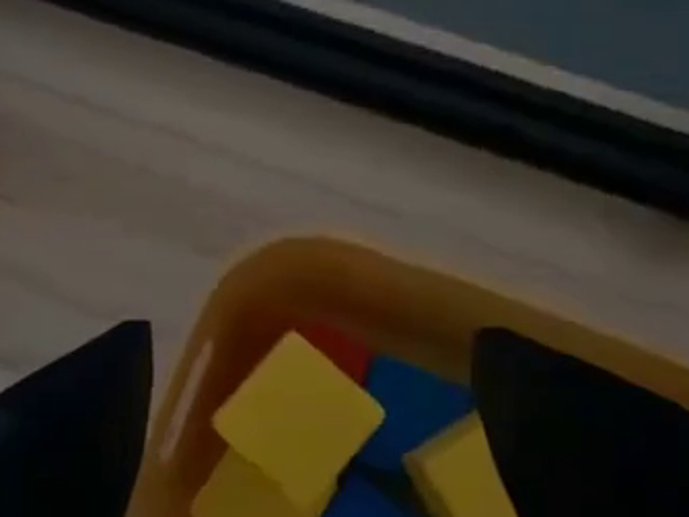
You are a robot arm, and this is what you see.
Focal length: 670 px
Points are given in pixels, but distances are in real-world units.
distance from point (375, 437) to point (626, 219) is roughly 12.3 centimeters
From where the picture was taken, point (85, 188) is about 23.0 centimeters away.
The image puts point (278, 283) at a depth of 18.3 centimeters.
